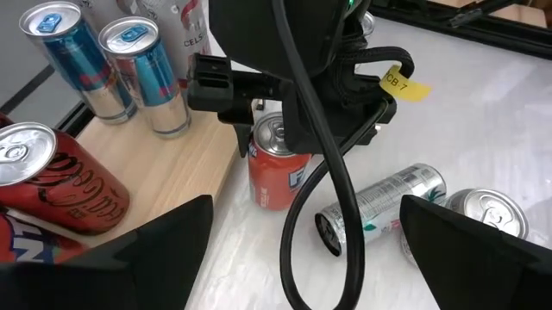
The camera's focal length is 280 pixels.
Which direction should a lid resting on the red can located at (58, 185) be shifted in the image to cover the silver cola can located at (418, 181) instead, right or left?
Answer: Right.
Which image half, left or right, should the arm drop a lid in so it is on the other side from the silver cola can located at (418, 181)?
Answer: Left.
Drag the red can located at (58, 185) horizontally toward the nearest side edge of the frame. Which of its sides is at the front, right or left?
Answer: Left.
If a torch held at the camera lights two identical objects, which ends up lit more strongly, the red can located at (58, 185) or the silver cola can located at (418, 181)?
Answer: The red can.
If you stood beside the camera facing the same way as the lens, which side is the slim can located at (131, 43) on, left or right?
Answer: Left.
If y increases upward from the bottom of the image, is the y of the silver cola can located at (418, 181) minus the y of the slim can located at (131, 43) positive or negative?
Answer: Negative.
